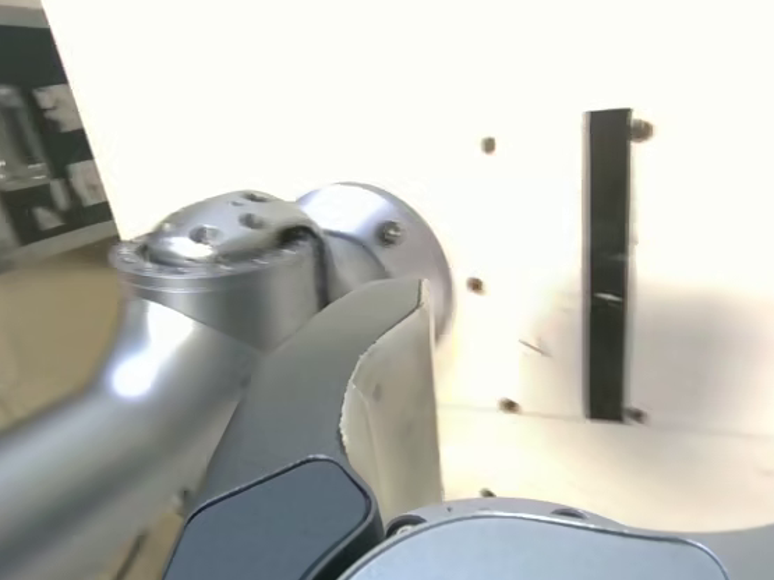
| measured depth of the straight black strip | 223 mm |
| the straight black strip breadth | 19 mm |
| the straight black strip len | 148 mm |
